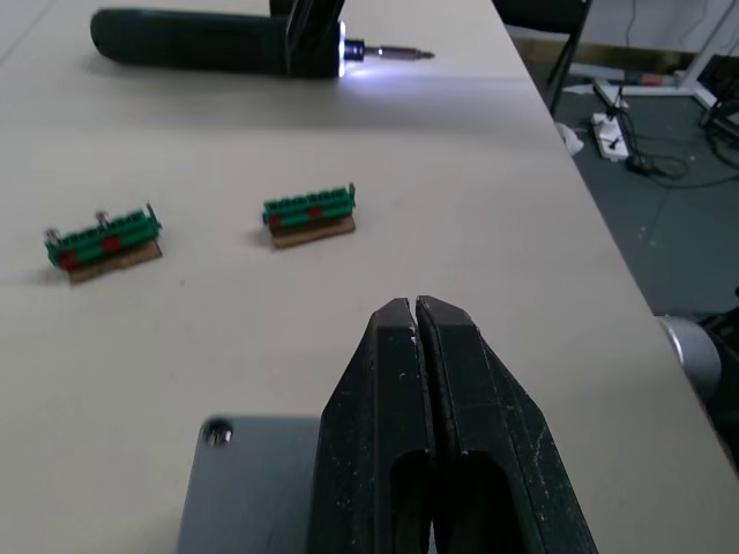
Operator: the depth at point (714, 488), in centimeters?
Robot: 16.3
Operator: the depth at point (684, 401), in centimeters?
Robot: 18.6
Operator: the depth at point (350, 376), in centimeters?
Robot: 7.3
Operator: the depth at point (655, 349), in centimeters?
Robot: 20.3
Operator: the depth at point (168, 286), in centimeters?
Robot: 20.9
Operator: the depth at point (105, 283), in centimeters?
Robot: 20.9
